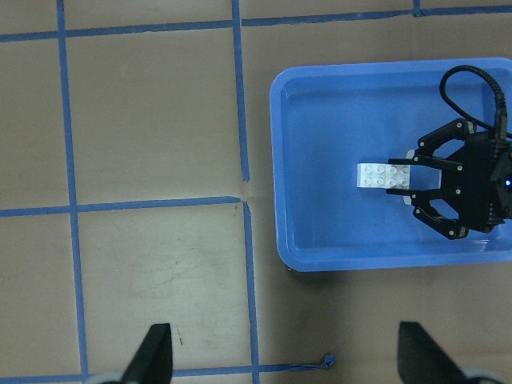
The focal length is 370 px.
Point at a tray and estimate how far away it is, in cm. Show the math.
Location: (340, 116)
Endpoints: (390, 62), (399, 267)
Span in pixels = √((399 − 390)² + (267 − 62)²) = 205 px
True span ≈ 26.7 cm
Distance = focal length × true span / span in pixels = 370 × 26.7 / 205 = 48.2 cm
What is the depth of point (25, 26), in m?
0.515
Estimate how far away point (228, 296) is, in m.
0.522
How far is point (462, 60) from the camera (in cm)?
47.5
